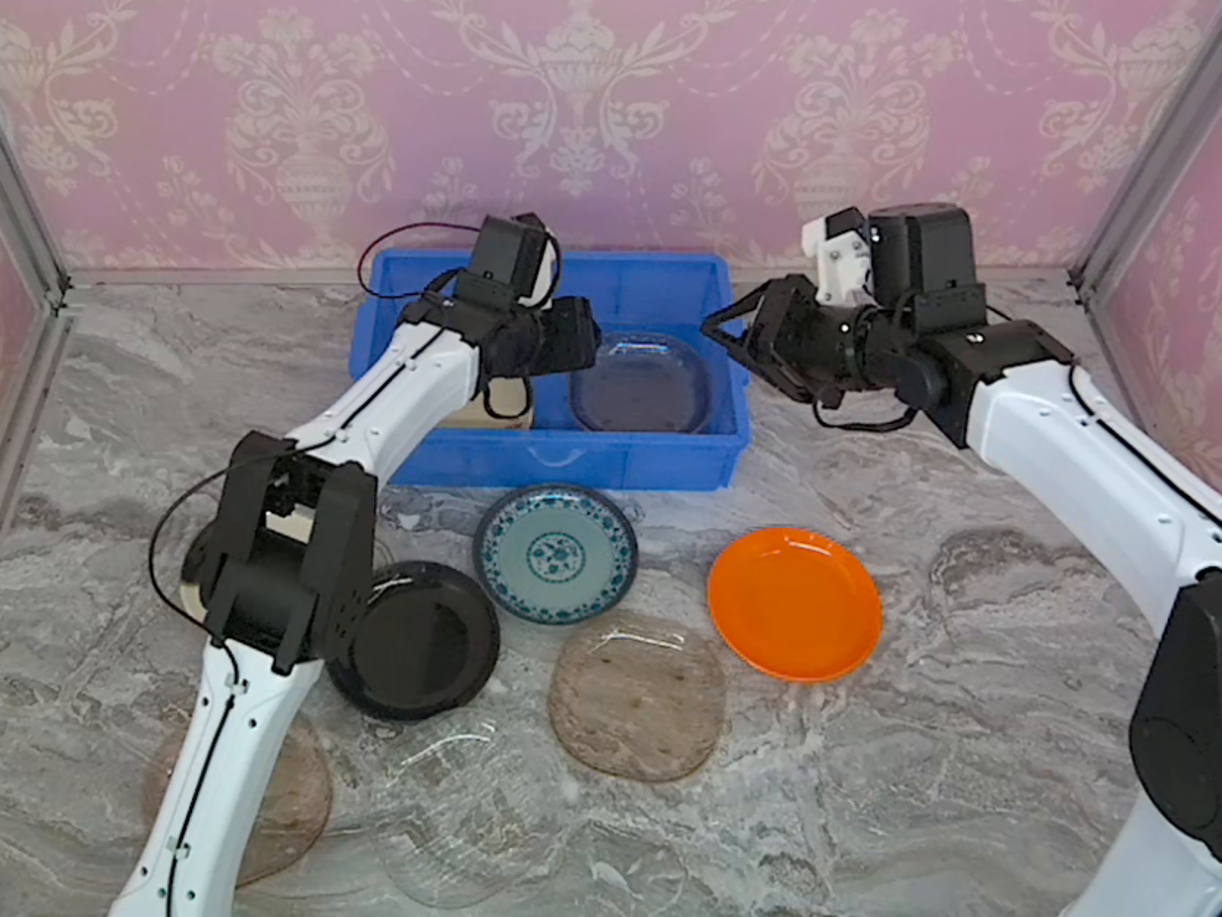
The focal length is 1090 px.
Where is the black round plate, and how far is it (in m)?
(398, 652), 0.946 m
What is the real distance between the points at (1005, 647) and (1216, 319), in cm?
41.0
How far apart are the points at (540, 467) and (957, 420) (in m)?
0.467
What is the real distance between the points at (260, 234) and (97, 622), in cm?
47.0
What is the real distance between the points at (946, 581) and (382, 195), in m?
0.689
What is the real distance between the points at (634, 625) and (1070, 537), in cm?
42.9
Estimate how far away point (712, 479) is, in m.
1.044
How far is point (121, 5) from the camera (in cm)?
101.5
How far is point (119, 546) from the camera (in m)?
1.023
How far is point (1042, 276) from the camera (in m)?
1.266
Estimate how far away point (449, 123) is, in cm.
111.4
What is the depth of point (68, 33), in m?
1.038
